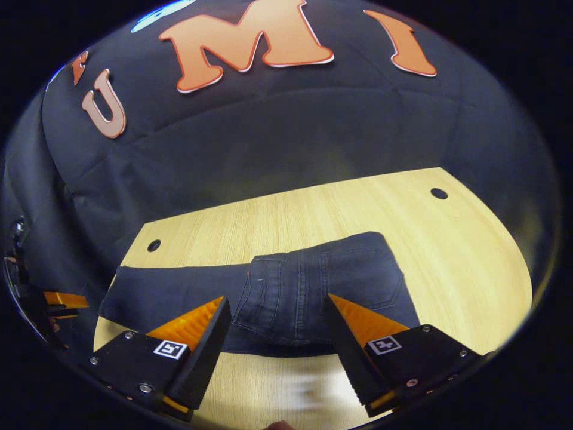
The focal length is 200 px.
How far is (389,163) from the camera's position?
0.513 m

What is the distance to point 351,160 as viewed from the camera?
1.653ft

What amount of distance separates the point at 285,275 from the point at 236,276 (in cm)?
9.9

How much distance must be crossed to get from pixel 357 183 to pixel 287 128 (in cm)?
27.7

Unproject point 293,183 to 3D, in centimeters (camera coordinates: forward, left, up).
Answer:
(56.1, -2.1, 10.5)

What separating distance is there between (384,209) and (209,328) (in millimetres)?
483

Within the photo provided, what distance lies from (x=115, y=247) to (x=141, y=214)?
0.837 ft

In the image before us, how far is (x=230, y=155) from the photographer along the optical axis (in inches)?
18.79

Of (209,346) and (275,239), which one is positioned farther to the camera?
(275,239)

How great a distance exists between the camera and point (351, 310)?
11.7cm

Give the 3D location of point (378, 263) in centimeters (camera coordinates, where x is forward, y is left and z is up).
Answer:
(27.0, -14.7, -8.4)

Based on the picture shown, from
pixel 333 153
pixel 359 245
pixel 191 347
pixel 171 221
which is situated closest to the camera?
pixel 191 347

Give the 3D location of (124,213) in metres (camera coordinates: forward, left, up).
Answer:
(0.593, 0.676, 0.013)

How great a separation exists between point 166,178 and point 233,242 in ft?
1.085

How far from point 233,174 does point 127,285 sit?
0.473 meters

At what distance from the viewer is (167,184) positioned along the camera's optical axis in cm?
53.0

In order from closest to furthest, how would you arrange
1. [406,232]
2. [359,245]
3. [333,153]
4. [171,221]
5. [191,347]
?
[191,347], [359,245], [406,232], [333,153], [171,221]

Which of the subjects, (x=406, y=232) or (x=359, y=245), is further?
(x=406, y=232)

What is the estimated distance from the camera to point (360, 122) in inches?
16.31

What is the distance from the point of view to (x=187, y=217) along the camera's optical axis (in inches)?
24.46

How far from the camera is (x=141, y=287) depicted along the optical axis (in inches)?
13.34

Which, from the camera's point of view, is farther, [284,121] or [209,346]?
[284,121]

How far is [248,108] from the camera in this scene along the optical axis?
38.2cm
